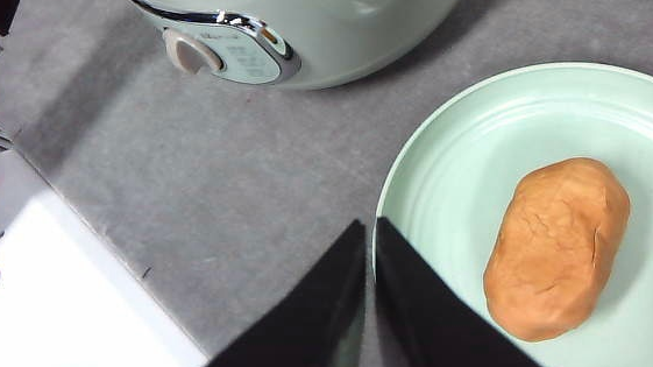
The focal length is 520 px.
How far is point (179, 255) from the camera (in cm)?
36.9
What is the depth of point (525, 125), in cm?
31.4
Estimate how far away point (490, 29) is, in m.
0.356
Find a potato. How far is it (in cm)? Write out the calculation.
Position in the image: (566, 216)
Edges: (524, 339), (587, 159)
Apparent size = √((587 − 524)² + (339 − 159)²) = 191 px
Physical size ≈ 8.9 cm
Depth = focal length × physical size ÷ apparent size = 520 × 8.9 ÷ 191 = 24.2 cm
